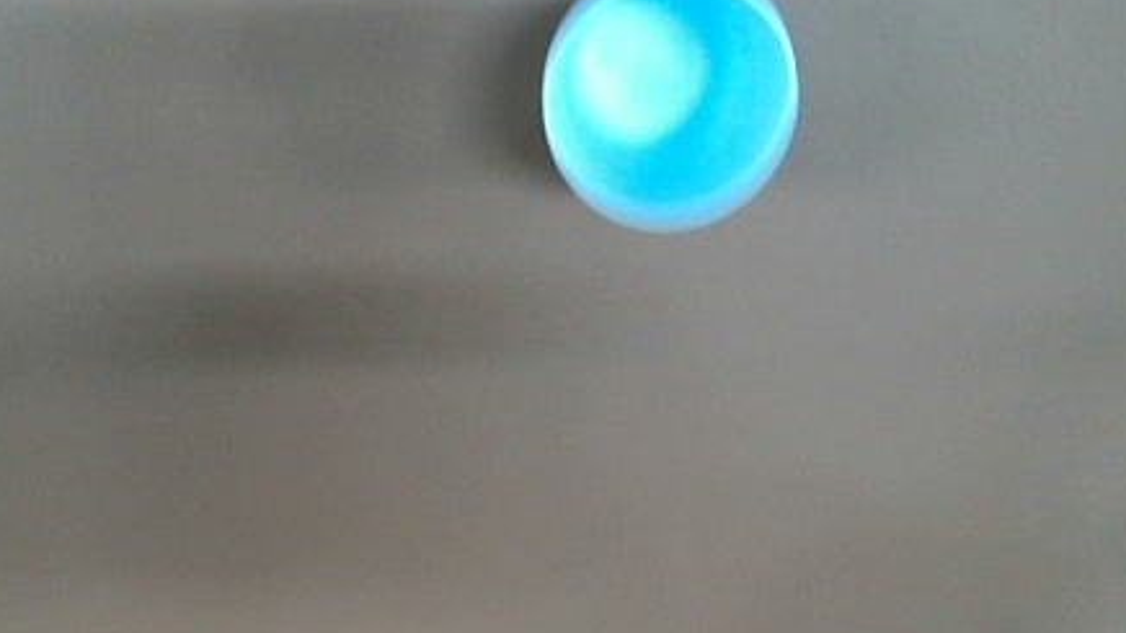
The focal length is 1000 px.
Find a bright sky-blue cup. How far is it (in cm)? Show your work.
Position in the image: (667, 63)
Edge pixels: (543, 94), (796, 94)
Size in pixels = 796 - 543 = 253 px
Real size ~ 8.4 cm
Depth = focal length * real size / size in pixels = 1000 * 8.4 / 253 = 33.2 cm
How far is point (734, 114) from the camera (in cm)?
34.7
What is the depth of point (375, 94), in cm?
39.0
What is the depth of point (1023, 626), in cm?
45.6
